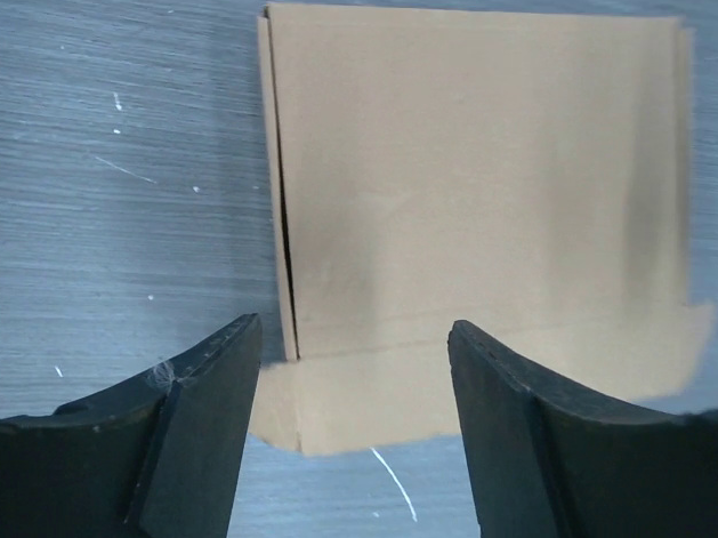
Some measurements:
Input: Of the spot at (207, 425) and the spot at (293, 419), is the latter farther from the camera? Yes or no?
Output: Yes.
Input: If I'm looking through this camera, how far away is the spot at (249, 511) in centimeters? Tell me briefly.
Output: 30.0 centimetres or so.
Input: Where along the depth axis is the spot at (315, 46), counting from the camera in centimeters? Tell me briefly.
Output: Somewhere near 22.8 centimetres.
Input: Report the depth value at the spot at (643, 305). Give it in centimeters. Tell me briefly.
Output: Approximately 28.0 centimetres.
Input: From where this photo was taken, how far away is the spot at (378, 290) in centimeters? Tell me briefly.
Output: Looks like 24.0 centimetres.
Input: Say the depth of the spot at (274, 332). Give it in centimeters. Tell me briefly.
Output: It's roughly 29.4 centimetres from the lens.
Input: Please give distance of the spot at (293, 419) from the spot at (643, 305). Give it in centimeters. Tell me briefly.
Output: About 22.6 centimetres, straight-line.
